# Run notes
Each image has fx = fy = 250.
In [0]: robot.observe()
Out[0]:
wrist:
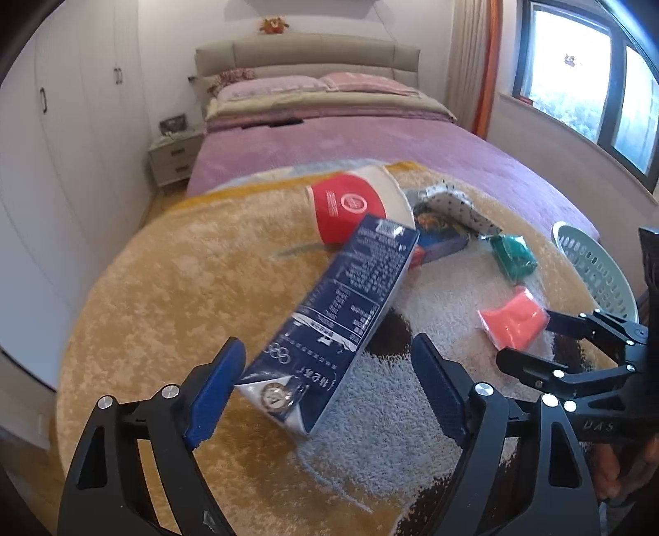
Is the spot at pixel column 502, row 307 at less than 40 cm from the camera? Yes
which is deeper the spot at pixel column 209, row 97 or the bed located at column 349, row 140 spot at pixel column 209, row 97
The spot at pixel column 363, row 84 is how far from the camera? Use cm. 130.1
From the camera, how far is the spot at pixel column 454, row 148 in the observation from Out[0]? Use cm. 102.6
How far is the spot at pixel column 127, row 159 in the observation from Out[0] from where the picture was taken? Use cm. 114.4
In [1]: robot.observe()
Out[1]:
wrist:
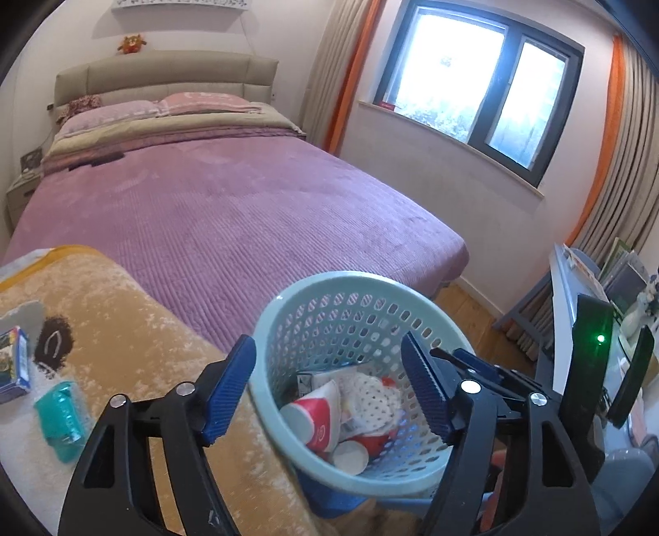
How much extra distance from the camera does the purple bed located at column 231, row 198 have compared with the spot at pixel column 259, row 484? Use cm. 61.4
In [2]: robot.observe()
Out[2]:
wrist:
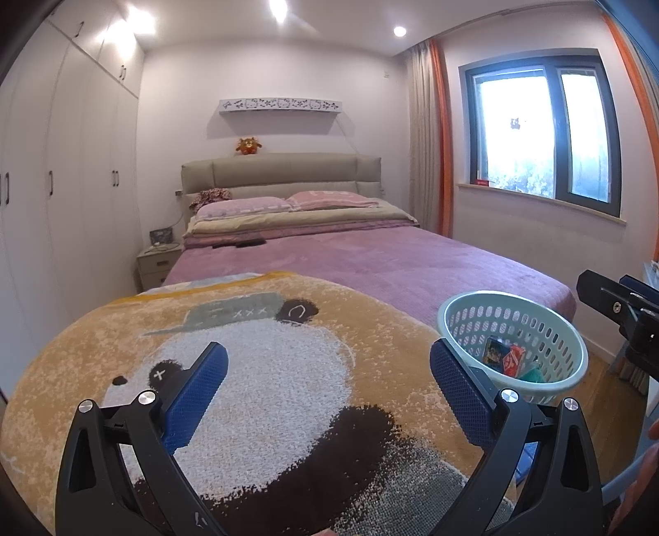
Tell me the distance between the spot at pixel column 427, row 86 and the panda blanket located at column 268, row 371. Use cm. 283.9
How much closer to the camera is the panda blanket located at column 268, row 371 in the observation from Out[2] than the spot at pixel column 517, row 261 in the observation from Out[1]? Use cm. 110.4
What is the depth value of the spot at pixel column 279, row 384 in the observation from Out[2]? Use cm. 21.0
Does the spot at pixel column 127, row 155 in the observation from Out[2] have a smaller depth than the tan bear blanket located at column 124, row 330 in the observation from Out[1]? No
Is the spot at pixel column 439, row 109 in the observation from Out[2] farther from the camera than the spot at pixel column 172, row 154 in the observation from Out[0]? Yes
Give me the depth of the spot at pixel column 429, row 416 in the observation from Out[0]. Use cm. 13.1
